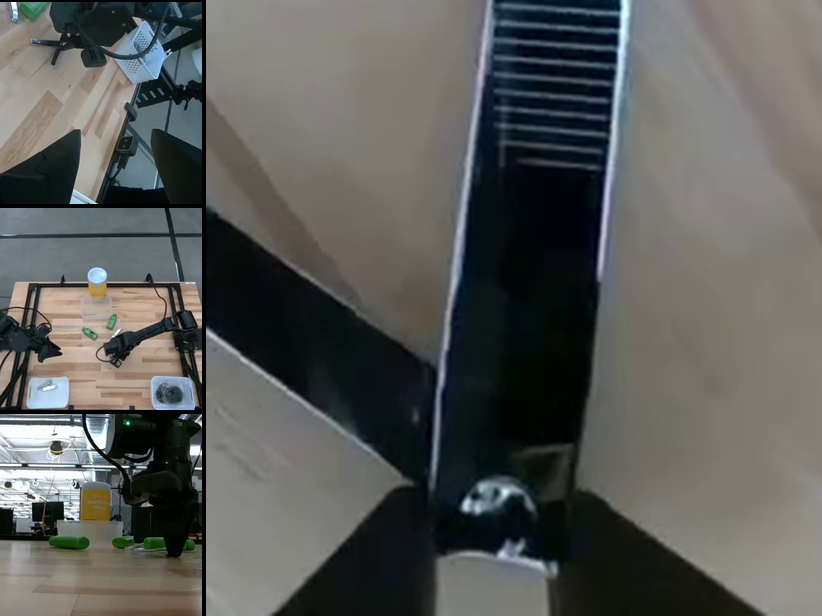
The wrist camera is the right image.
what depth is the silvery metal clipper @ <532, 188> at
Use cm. 9.5 cm.
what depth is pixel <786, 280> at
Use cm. 10.3 cm.
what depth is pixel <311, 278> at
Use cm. 10.0 cm.
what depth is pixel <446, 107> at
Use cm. 9.5 cm.
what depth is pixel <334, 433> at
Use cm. 10.6 cm.
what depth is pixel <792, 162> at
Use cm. 9.9 cm.
